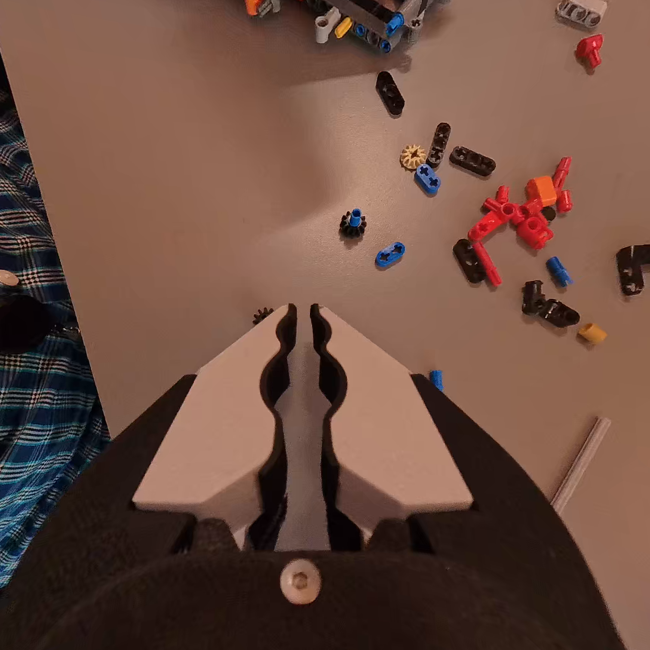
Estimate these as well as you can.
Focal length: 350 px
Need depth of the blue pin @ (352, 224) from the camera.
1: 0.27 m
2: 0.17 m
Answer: 2
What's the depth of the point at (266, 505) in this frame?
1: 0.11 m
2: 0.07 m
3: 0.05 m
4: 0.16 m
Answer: 2
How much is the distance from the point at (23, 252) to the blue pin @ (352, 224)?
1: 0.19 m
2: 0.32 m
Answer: 1
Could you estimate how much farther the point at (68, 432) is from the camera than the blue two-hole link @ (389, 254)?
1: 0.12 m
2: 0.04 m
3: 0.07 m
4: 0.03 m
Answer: 2
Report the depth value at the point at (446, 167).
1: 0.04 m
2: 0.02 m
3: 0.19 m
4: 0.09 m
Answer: 3
